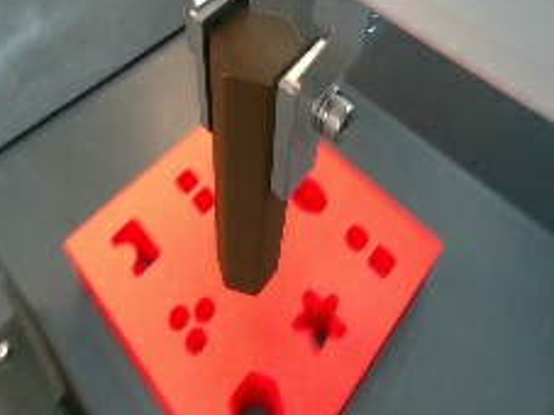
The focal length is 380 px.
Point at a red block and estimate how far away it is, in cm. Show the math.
Position in the image: (252, 386)
Edges: (119, 194), (351, 393)
Apparent size = sqrt((351 - 119)^2 + (393 - 194)^2) = 306 px
Actual size: about 23.0 cm
Distance = focal length * actual size / apparent size = 380 * 23.0 / 306 = 28.6 cm
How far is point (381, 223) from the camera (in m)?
0.331
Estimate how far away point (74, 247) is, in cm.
32.1
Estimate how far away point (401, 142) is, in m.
0.446
